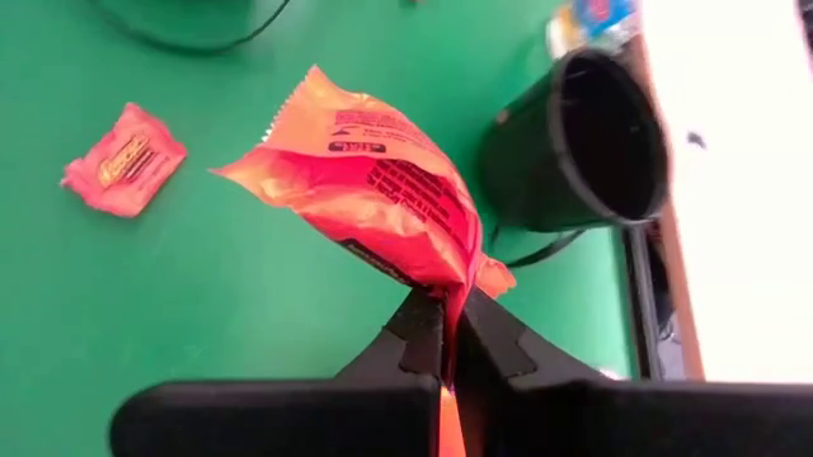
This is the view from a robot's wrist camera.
Q: Suppose you set the packet at (117, 177) and the black bucket at (593, 122) one over the other. Which one could fully conceal the other beneath it, the packet at (117, 177) or the black bucket at (593, 122)?
A: the black bucket
Q: Which half of the picture (left or right) would you mask so that the black bucket at (593, 122) stays visible?
A: left
